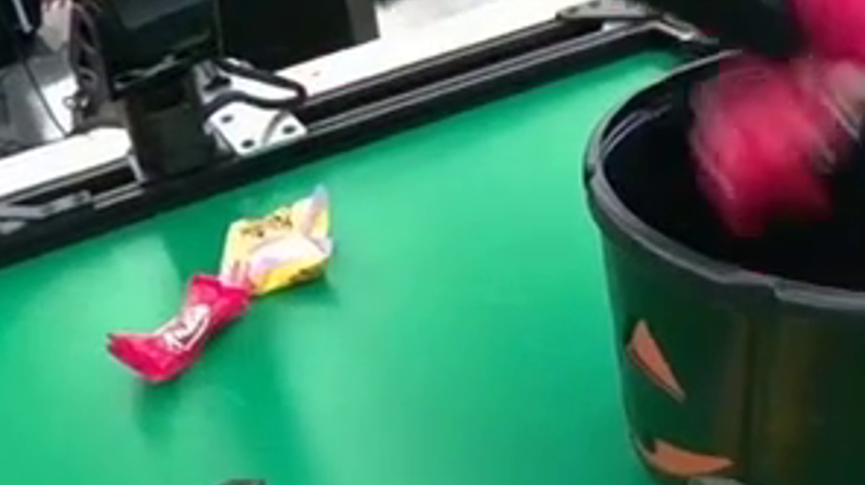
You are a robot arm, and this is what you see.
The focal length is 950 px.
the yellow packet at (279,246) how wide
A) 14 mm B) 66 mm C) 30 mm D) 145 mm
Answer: B) 66 mm
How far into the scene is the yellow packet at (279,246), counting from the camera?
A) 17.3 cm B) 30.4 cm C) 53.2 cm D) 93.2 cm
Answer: C) 53.2 cm
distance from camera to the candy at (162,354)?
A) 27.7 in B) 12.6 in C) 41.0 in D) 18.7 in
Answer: D) 18.7 in
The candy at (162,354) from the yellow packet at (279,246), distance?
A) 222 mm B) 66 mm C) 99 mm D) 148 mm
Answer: C) 99 mm
